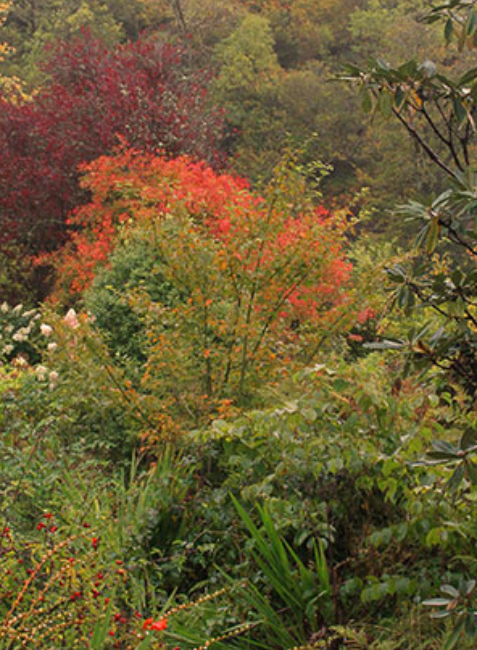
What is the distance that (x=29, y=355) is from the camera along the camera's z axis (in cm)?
1262

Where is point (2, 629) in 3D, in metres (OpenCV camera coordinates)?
(-0.52, 0.67, 2.17)

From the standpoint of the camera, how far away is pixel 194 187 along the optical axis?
11170mm

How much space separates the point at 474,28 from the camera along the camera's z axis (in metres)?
3.27

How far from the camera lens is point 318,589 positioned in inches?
169

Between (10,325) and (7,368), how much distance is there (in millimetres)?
1735

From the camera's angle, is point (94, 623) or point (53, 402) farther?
point (53, 402)

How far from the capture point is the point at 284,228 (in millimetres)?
7455

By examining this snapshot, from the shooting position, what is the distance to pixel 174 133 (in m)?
15.7

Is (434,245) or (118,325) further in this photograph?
(118,325)

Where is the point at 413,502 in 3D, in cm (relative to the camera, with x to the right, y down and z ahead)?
(65, 67, 380)

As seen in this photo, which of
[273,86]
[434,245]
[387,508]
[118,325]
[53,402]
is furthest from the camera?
[273,86]

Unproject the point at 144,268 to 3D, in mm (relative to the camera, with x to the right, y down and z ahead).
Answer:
(-958, -567, 10306)

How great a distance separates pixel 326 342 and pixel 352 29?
2392 cm

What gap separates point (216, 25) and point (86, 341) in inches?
984

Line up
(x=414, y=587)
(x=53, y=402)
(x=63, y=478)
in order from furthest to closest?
(x=53, y=402) > (x=63, y=478) > (x=414, y=587)

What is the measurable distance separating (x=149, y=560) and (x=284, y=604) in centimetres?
89

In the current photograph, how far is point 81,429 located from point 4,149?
30.5ft

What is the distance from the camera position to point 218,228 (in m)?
10.00

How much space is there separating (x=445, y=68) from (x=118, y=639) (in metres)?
22.3

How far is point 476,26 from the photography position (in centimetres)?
328

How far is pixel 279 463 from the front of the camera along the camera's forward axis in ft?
15.2
